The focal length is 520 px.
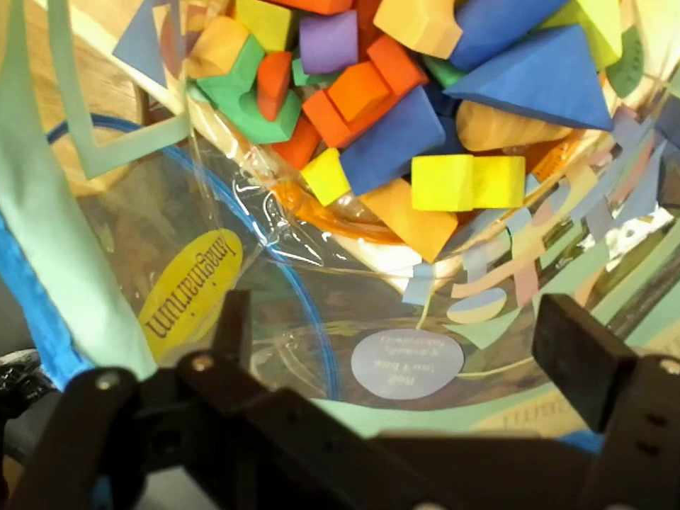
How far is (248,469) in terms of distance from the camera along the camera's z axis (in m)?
0.09

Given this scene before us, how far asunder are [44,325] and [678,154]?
0.970 ft

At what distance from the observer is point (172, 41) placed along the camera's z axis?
292 mm

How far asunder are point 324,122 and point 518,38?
128 millimetres

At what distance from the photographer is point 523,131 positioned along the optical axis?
1.166ft

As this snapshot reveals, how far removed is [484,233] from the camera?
1.305 feet

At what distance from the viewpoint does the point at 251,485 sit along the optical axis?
0.10m

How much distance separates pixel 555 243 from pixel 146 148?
240 millimetres

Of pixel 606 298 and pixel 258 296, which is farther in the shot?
pixel 258 296

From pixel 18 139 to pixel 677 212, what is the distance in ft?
0.90

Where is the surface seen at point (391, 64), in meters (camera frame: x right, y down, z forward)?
(0.032, -0.120, 0.331)

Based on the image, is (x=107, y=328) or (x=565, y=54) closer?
(x=107, y=328)

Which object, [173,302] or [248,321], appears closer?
[248,321]

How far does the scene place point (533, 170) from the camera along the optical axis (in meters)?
0.39

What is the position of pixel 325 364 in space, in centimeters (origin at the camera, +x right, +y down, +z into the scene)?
(-0.9, 6.4, 30.6)

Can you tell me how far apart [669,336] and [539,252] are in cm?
13.7

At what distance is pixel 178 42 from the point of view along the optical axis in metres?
0.31

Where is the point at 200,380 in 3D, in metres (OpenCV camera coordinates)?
(-0.029, 0.026, 0.105)

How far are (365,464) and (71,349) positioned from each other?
218 mm

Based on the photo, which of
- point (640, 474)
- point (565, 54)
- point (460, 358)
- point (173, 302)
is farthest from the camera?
point (173, 302)

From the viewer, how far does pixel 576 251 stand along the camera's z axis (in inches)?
11.07

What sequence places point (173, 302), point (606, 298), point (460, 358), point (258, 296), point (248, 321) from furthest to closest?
1. point (258, 296)
2. point (173, 302)
3. point (460, 358)
4. point (606, 298)
5. point (248, 321)

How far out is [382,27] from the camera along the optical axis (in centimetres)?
31.5
